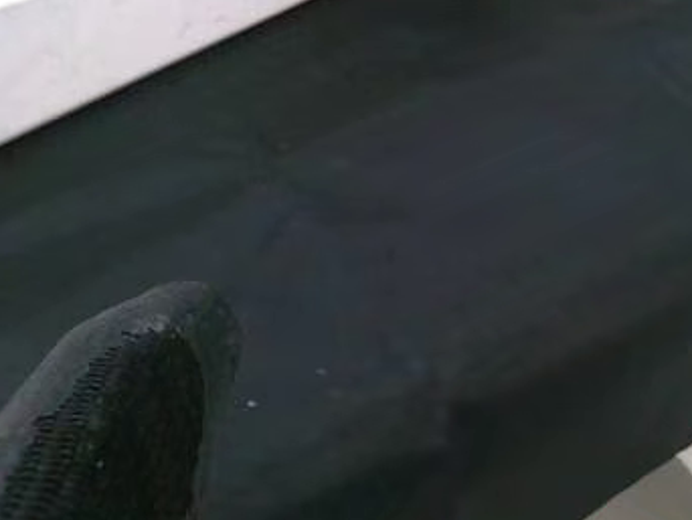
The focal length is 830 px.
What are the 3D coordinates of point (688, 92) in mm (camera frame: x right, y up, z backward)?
(118, 58, -273)

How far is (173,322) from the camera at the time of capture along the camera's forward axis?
89 millimetres

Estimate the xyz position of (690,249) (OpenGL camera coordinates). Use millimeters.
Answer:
(104, 3, -240)

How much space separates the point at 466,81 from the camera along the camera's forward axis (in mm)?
271

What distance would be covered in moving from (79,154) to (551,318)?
14.3cm

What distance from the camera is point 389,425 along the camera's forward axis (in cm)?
20.8

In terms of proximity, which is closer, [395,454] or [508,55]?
[395,454]

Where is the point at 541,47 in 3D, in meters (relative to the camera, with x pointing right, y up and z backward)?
(0.069, 0.075, -0.284)

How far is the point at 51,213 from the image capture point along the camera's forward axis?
0.235m

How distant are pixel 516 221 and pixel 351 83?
0.074 meters

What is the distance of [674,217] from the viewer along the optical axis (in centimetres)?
24.3

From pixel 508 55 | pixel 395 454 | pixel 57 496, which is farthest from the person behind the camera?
pixel 508 55

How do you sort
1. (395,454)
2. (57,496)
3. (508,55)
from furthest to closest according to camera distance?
1. (508,55)
2. (395,454)
3. (57,496)

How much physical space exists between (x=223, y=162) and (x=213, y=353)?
0.519 feet

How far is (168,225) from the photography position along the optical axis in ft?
0.764

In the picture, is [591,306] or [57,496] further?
[591,306]

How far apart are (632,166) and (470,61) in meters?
0.067

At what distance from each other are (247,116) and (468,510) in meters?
0.134

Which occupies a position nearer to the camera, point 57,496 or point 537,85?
point 57,496

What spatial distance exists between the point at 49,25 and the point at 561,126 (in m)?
0.153

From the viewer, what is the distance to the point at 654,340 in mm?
236

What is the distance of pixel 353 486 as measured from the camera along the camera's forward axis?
0.668 ft

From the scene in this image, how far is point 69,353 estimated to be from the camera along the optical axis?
0.268 feet
